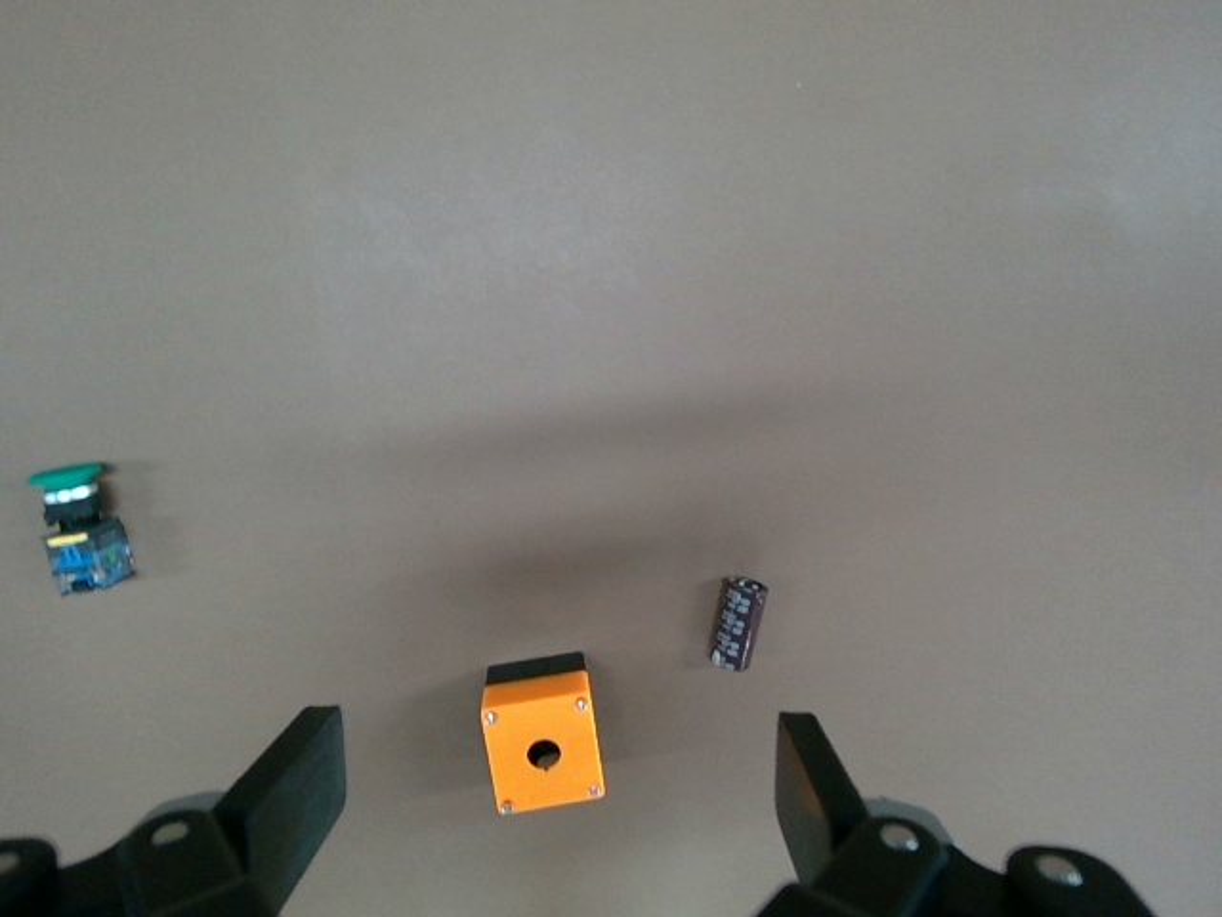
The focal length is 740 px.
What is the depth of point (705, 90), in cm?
47.3
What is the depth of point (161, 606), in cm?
50.1
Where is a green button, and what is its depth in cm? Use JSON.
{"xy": [75, 528], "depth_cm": 45.4}
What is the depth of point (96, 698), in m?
0.509
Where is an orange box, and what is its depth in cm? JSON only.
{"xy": [539, 736], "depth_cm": 48.3}
